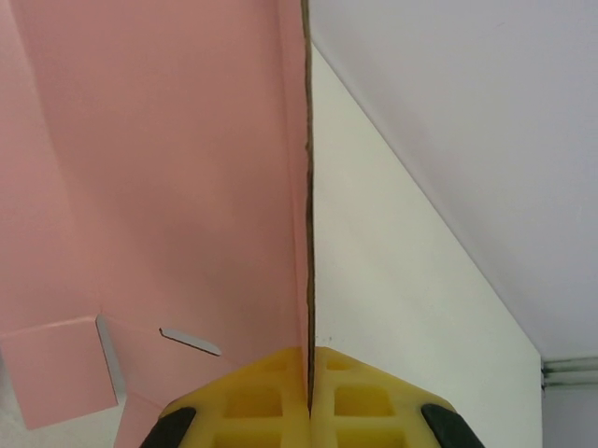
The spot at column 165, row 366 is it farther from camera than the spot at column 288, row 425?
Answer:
Yes
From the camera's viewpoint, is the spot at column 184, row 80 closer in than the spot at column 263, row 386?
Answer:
No
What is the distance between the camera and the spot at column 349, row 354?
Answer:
288 millimetres
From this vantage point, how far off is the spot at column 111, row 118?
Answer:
105 millimetres
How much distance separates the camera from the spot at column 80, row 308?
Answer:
118 millimetres
